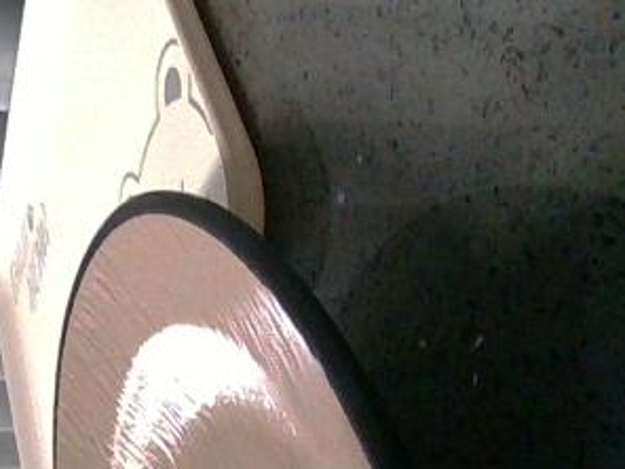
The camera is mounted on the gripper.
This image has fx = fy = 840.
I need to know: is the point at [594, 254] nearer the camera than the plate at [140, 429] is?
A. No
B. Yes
B. Yes
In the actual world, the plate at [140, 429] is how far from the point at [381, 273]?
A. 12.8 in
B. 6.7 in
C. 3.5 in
C. 3.5 in
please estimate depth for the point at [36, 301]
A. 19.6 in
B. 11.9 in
A. 19.6 in
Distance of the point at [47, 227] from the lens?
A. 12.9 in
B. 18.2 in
B. 18.2 in
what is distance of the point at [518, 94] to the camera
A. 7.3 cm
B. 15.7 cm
B. 15.7 cm
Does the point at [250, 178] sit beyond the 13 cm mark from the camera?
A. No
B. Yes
B. Yes
